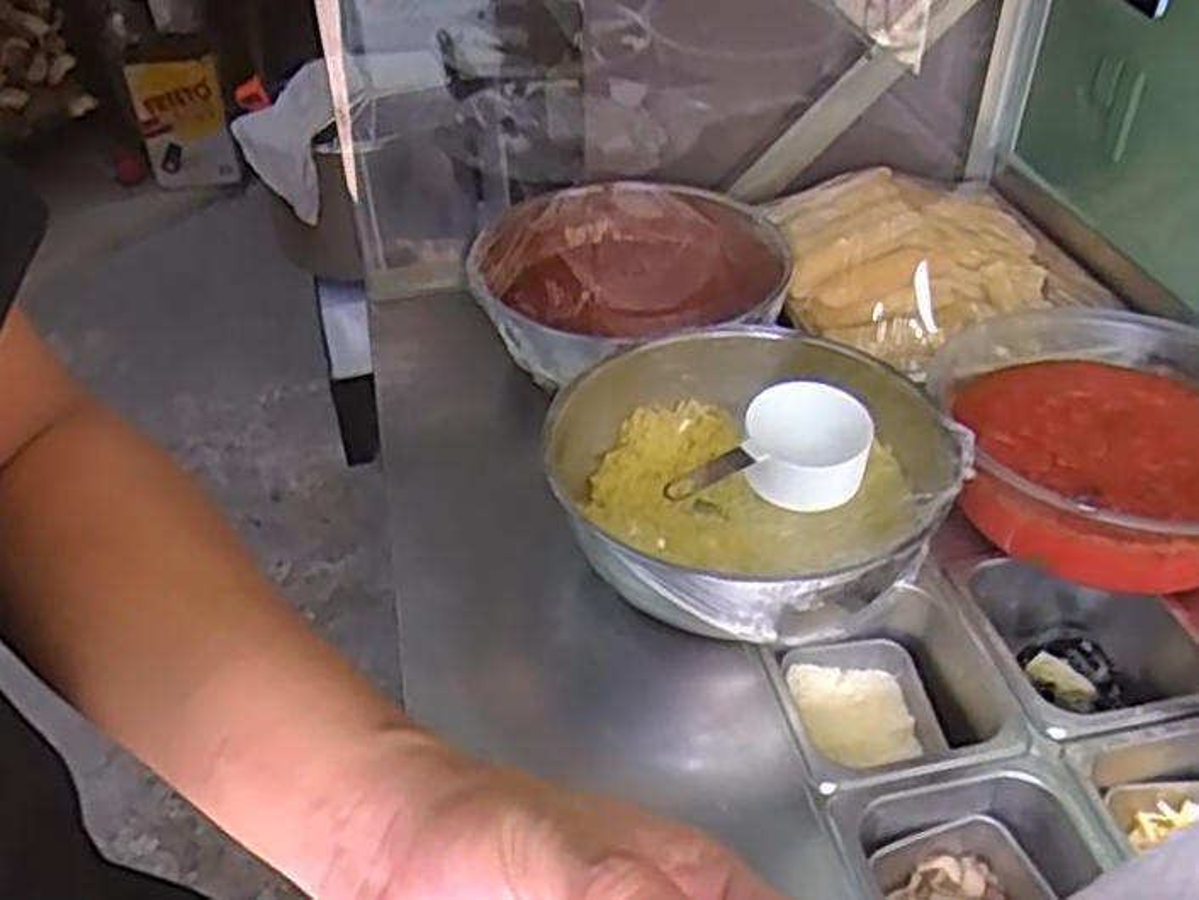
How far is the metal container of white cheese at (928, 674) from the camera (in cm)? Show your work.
Endpoints: (796, 749), (987, 652)
Actual span ~ 16.0 cm
Apparent span = sqrt((987 - 796)**2 + (749 - 652)**2) = 214 px
Focal length ~ 1070 px
Distance = focal length * actual span / apparent span = 1070 * 16.0 / 214 = 80.0 cm
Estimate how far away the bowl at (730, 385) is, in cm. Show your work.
Endpoints: (544, 469), (972, 469)
Actual span ~ 33.6 cm
Apparent span = 972 - 544 = 428 px
Distance = focal length * actual span / apparent span = 1070 * 33.6 / 428 = 84.0 cm
